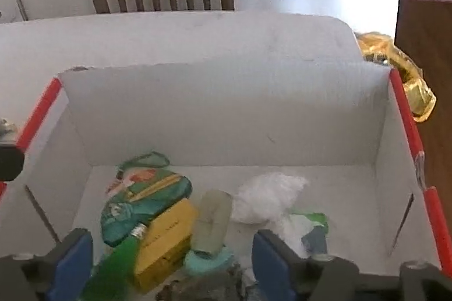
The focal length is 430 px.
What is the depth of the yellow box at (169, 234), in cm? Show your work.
True size ≈ 7.7 cm
Opposite edges: (138, 290), (189, 200)
Size in pixels = √((189 - 138)² + (290 - 200)²) = 103 px
Depth = focal length × true size / size in pixels = 430 × 7.7 / 103 = 32.1 cm
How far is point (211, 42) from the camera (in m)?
0.55
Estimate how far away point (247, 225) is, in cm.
30.1
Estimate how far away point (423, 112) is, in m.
1.13
